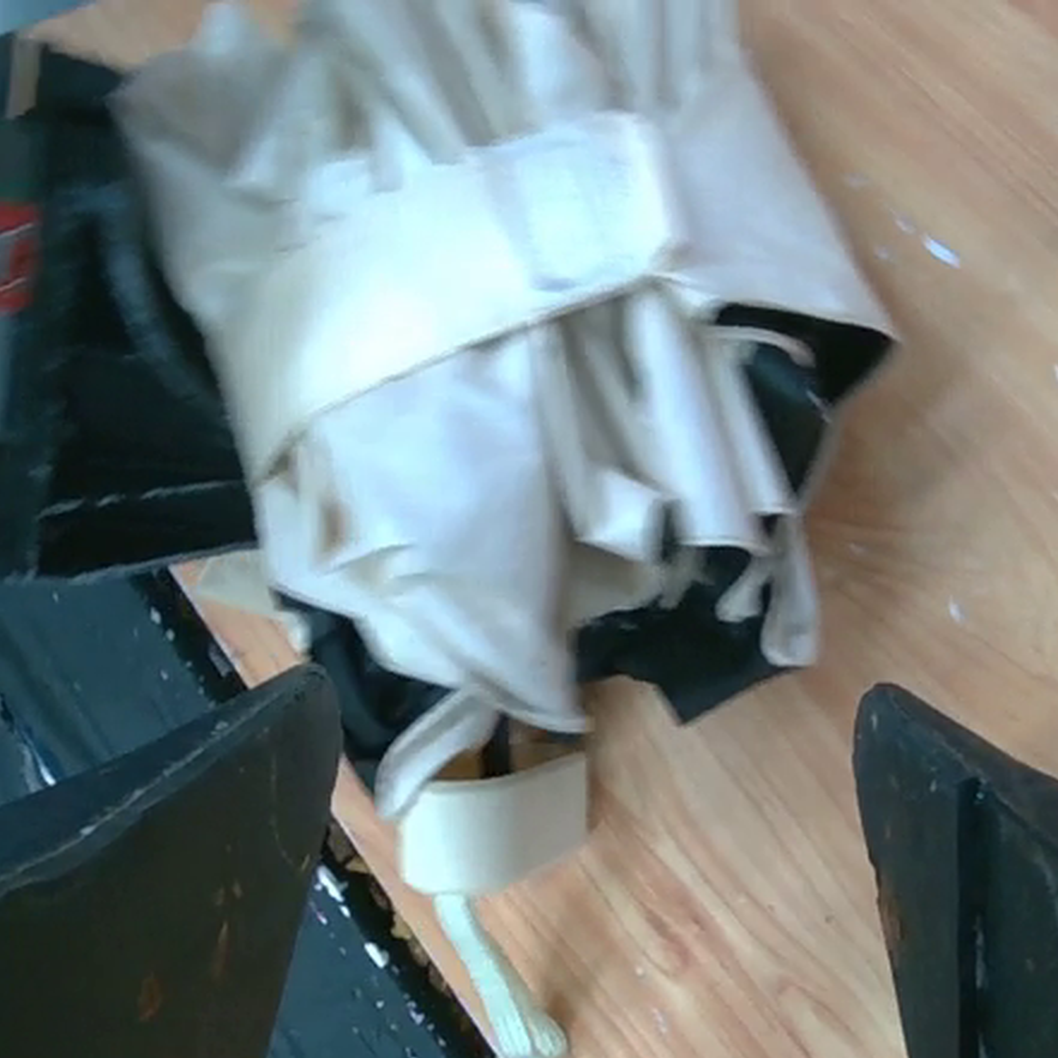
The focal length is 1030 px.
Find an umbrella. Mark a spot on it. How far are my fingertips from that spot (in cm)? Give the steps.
Where the fingertips would meet: pixel (591, 695), depth ~ 14.9 cm
Umbrella: pixel (497, 238), depth ~ 17.2 cm
Forward = object depth - fingertip depth = 17.2 - 14.9 = 2.3 cm
Right of the fingertips ~ -1.7 cm
Down from the fingertips ~ -7.3 cm
Total distance = sqrt(forward**2 + right**2 + down**2) = sqrt(2.3**2 + (-1.7)**2 + (-7.3)**2) = 7.8 cm
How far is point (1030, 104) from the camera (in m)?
0.223
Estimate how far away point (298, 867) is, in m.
0.133
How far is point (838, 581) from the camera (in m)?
0.235
